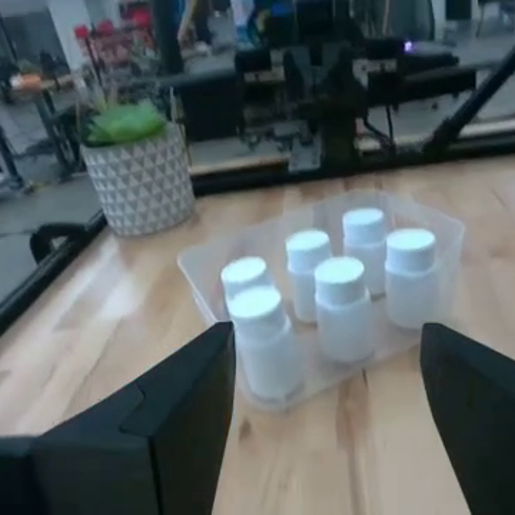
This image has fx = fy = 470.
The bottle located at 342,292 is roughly 4 centimetres across.
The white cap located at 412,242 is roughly 4 centimetres across.
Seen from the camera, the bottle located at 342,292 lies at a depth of 33 centimetres.
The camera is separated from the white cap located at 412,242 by 36 centimetres.
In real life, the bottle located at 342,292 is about 8 centimetres long.
